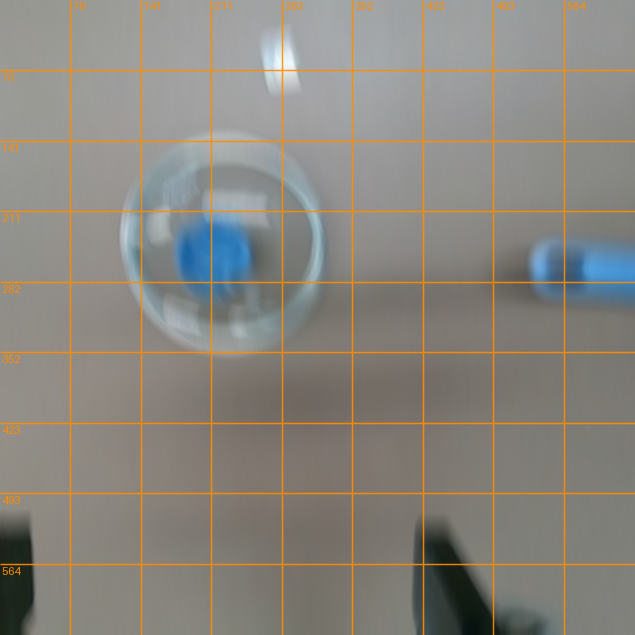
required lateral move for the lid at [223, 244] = left
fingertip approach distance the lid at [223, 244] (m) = 0.35
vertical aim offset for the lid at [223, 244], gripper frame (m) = 0.07 up
